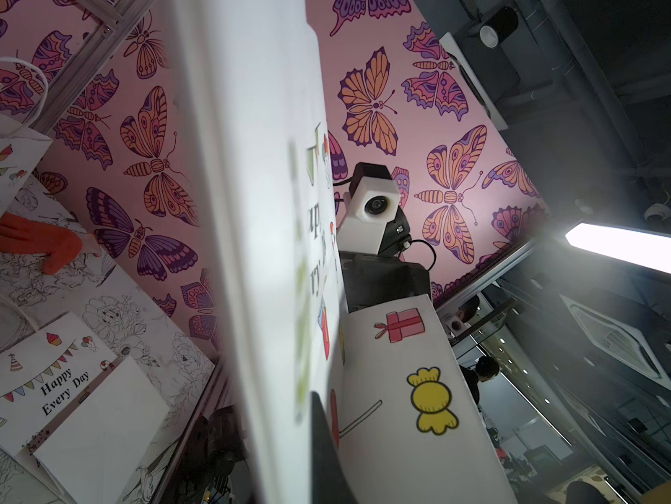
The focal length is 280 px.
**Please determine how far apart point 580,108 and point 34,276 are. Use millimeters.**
My estimate is 2661 mm.

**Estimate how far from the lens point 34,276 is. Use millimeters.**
About 473 mm from the camera.

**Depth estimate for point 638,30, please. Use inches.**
Point 638,30 sits about 67.2 in away.

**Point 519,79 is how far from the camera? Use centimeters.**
It's about 217.0 cm away.

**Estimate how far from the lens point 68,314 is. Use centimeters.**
48.5 cm or so.

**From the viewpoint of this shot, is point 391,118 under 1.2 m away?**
Yes.

